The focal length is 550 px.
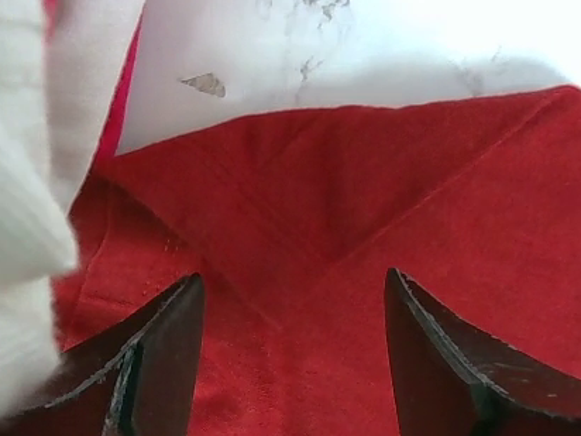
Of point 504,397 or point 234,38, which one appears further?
point 234,38

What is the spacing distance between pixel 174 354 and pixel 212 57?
8.2 cm

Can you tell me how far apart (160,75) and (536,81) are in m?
0.106

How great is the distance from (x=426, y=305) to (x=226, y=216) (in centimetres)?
5.9

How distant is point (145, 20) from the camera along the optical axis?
5.86 inches

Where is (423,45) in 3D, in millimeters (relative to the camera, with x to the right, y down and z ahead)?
(37, -48, 153)

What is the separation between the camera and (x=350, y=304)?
160mm

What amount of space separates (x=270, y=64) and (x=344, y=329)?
7.9 cm

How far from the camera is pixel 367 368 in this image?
0.167 m

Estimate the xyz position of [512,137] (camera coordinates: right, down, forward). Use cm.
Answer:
(6.4, -2.3, 15.7)

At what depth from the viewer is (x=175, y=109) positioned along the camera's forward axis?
154 millimetres

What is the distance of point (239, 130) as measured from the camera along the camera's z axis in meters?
0.148

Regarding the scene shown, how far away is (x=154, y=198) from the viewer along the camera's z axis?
0.472ft

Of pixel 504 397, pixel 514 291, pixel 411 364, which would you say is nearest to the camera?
pixel 504 397

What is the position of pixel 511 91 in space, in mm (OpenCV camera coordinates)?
(63, -36, 156)

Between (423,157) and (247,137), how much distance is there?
0.161 feet

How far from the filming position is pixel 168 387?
0.108 m

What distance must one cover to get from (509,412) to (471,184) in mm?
105

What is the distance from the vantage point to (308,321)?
15.9 cm

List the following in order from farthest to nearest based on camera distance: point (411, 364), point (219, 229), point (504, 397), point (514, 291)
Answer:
point (514, 291), point (219, 229), point (411, 364), point (504, 397)

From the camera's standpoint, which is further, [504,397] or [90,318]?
[90,318]

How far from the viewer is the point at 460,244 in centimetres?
16.2
